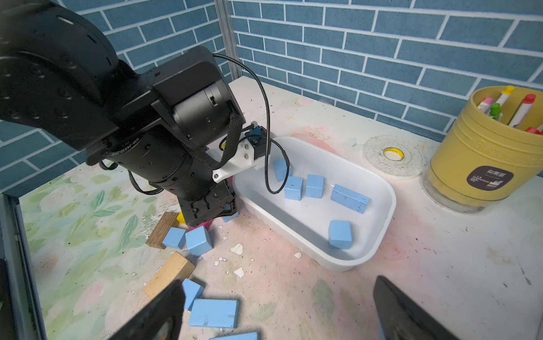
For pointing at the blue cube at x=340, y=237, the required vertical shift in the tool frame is down.
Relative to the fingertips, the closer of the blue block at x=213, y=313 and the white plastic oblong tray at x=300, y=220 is the blue block.
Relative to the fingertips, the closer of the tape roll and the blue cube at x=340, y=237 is the blue cube.
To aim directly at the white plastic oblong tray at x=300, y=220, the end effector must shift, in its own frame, down.
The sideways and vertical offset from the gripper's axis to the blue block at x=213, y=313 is 8.2 cm to the left and 17.8 cm down.
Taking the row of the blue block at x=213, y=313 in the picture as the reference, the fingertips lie above it.
